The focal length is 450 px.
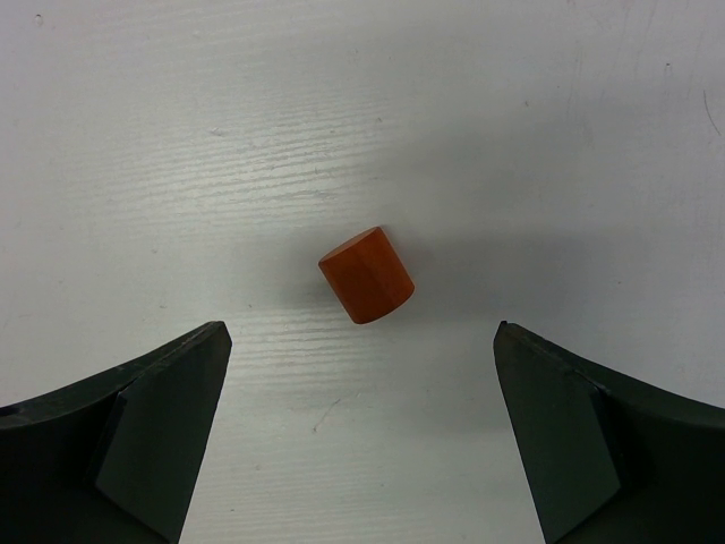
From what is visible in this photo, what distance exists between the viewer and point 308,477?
8.54 inches

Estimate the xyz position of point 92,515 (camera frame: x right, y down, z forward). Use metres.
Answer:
(-0.046, 0.043, 0.077)

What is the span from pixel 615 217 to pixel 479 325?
0.239 feet

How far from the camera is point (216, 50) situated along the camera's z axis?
180 millimetres

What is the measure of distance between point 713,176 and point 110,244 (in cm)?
25.8

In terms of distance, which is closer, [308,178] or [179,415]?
[179,415]

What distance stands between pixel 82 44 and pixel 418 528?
0.267m

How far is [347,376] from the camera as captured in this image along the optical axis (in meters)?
0.206

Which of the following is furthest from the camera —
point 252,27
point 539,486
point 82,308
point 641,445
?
point 82,308

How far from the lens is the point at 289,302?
0.200 meters

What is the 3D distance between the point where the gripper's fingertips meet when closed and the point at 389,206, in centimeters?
6.4

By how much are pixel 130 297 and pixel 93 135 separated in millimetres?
72

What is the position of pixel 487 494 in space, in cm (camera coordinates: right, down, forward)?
(6.2, 10.9, 21.4)

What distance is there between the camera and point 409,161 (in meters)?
0.186

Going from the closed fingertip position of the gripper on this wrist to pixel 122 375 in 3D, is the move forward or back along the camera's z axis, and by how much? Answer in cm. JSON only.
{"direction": "back", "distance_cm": 5.2}

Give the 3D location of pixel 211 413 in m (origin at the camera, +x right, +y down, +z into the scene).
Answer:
(-0.045, 0.043, 0.135)

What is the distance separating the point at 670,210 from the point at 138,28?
23.2 centimetres

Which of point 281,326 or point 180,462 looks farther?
point 281,326

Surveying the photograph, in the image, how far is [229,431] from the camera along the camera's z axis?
0.702 feet

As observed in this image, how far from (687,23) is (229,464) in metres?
0.273

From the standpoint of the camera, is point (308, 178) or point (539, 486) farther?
point (308, 178)

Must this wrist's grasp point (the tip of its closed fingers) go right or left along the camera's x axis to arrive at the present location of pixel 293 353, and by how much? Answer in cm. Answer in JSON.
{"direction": "left", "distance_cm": 3.0}

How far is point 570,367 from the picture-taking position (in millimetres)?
98

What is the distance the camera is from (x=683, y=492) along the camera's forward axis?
6.1 cm

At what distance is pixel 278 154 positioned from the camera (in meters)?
0.187

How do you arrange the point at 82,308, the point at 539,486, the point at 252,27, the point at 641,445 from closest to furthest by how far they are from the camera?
1. the point at 641,445
2. the point at 539,486
3. the point at 252,27
4. the point at 82,308

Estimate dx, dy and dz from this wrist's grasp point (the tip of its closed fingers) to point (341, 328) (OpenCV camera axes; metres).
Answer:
(-0.008, 0.005, 0.052)
